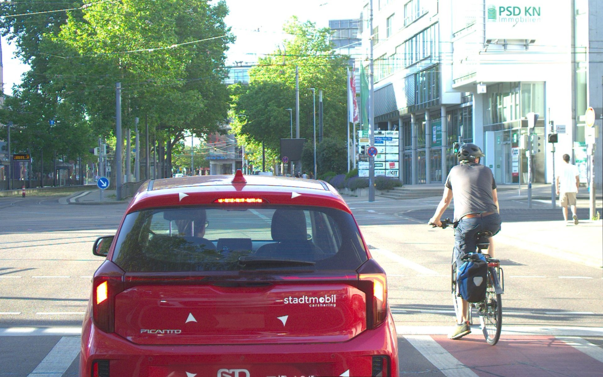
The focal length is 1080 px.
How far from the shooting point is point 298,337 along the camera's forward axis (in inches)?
202

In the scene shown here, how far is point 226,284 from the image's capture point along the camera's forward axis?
5159 millimetres

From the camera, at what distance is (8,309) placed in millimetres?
11810

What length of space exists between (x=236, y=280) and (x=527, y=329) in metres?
6.18

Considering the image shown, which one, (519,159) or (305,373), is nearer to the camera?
(305,373)

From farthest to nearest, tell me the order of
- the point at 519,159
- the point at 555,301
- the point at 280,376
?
1. the point at 519,159
2. the point at 555,301
3. the point at 280,376

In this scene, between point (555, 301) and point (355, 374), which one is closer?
point (355, 374)

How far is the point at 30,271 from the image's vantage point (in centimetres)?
1619

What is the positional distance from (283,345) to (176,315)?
1.73 ft

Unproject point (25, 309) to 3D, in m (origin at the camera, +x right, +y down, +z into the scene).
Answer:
(-3.00, 1.36, 11.79)

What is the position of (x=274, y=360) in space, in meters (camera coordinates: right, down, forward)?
(-0.12, 0.83, 5.08)

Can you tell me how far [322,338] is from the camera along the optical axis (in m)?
5.14

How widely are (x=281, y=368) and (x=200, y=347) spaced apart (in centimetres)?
39

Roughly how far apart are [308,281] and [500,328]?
4794mm

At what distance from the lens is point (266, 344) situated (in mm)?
5082

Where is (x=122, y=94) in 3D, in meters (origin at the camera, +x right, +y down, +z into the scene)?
(-10.60, -5.38, 64.59)

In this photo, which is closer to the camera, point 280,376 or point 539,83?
point 280,376

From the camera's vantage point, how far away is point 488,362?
345 inches

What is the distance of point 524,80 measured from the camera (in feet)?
219

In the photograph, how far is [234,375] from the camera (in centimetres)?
510

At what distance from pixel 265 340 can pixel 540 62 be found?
210 ft

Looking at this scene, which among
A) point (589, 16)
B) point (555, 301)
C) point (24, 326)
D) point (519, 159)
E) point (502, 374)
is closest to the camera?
point (502, 374)

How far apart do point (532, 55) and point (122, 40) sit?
25506 mm
